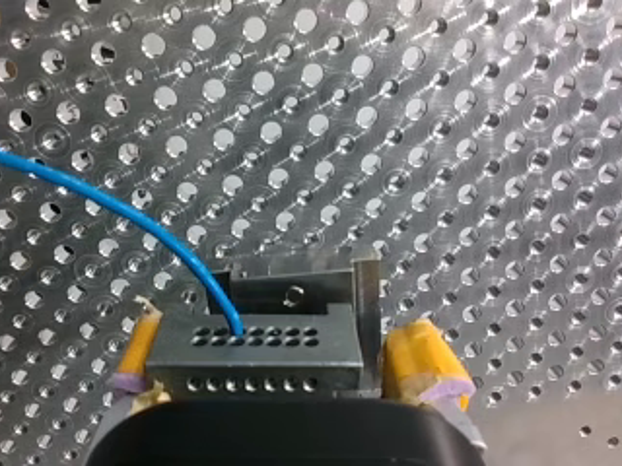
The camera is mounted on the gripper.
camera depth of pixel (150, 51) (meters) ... 0.226
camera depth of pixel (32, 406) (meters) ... 0.281
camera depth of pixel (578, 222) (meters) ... 0.263
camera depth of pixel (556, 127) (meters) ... 0.247
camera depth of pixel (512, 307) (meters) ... 0.277
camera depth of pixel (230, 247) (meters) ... 0.257
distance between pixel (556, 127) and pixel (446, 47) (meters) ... 0.058
